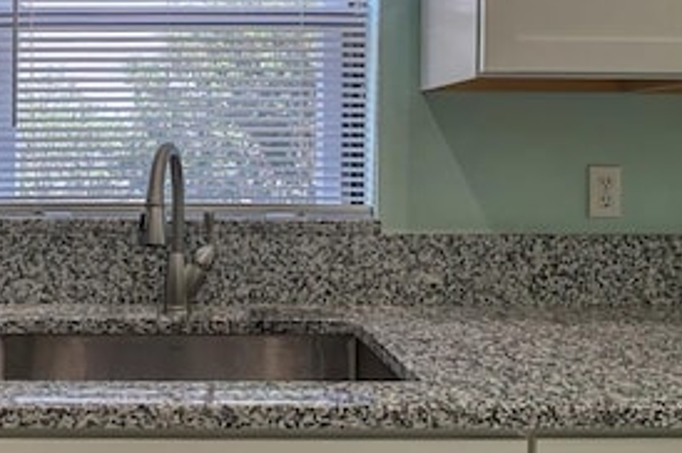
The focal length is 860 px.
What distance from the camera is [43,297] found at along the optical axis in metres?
1.71

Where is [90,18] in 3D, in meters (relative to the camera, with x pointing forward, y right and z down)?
(1.75, -0.53, -0.44)

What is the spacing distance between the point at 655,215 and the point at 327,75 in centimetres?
75

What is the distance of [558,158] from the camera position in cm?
193

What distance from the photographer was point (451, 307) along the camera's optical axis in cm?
185

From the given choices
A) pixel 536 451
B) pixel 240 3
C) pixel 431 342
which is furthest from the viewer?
pixel 240 3

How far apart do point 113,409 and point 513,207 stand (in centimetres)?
109

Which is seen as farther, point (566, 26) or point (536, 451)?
point (566, 26)

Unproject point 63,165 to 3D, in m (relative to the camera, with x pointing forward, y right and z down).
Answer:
(1.76, -0.59, -0.13)

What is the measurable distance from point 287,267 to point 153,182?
389 millimetres

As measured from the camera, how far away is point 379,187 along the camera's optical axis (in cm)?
188

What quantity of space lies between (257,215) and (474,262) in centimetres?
46

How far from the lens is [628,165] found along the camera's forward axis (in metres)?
1.96

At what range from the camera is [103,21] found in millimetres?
1756

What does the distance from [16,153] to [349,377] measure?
831 mm

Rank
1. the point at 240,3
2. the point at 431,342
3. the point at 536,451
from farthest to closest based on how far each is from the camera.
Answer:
the point at 240,3, the point at 431,342, the point at 536,451

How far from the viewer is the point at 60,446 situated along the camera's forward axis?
3.56 feet

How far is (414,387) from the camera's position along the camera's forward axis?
4.06 feet

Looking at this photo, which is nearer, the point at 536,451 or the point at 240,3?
the point at 536,451

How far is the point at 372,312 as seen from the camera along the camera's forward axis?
1769mm

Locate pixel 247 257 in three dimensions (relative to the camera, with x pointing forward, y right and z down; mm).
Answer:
(1786, -197, 64)

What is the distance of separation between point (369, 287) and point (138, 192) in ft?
1.72

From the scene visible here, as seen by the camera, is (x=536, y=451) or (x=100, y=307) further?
(x=100, y=307)
